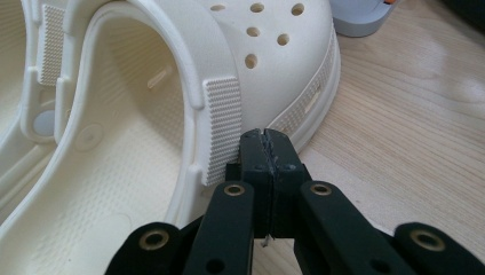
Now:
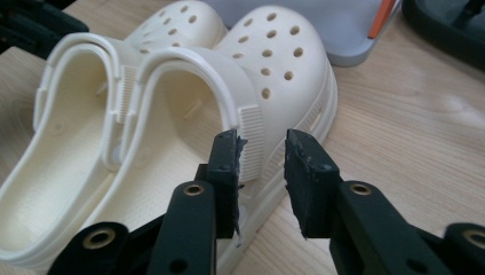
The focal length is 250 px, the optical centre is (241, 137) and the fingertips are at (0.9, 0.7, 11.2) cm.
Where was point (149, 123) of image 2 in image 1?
[92, 91]
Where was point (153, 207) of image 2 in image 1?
[104, 200]
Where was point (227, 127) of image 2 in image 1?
[188, 106]
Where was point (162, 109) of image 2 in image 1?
[113, 75]
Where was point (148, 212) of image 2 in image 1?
[96, 206]
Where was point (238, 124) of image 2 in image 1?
[202, 103]
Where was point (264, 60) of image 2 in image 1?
[253, 15]
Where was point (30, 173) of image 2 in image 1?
out of view
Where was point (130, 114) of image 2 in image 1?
[63, 78]
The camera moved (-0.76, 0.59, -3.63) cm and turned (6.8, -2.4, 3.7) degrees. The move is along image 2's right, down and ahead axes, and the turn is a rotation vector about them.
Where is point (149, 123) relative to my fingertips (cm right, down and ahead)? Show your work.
Same point in image 1: (92, 91)
Lens distortion: small
Without the rotation = (92, 91) rotated by (-6.8, 2.4, -3.7) degrees = (106, 131)
Parallax in x = 106 - 149 = -43 px
Pixels from centre = 106 - 241 = -135 px
Depth = (focal length * move right - pixels from centre * move ahead) / parallax = (250 * (-0.76) - (-135) * (-3.63)) / (-43) = (-190 - 490.05) / (-43) = -680.05 / (-43) = 15.8 cm
Right of the camera = (x - centre x) * depth / focal length = (149 - 241) * 15.8 / 250 = -5.8 cm
Down from the camera = (y - centre y) * depth / focal length = (123 - 137) * 15.8 / 250 = -0.9 cm
From the fingertips = (right, down, depth) - fingertips = (-5.8, -0.9, 15.8) - (0.9, 0.7, 11.2) = (-6.7, -1.6, 4.6) cm
Would closing now pinch that exact spot? no
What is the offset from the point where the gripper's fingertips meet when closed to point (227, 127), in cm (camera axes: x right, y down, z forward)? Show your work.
Same point in image 1: (188, 106)
Lens distortion: small
Without the rotation = (188, 106) rotated by (-6.8, 2.4, -3.7) degrees = (198, 139)
Parallax in x = 198 - 227 = -29 px
Pixels from centre = 198 - 241 = -43 px
Depth = (focal length * move right - pixels from centre * move ahead) / parallax = (250 * (-0.76) - (-43) * (-3.63)) / (-29) = (-190 - 156.09) / (-29) = -346.09 / (-29) = 11.9 cm
Right of the camera = (x - centre x) * depth / focal length = (227 - 241) * 11.9 / 250 = -0.7 cm
Down from the camera = (y - centre y) * depth / focal length = (127 - 137) * 11.9 / 250 = -0.5 cm
From the fingertips = (right, down, depth) - fingertips = (-0.7, -0.5, 11.9) - (0.9, 0.7, 11.2) = (-1.6, -1.2, 0.7) cm
Would closing now pinch that exact spot? maybe
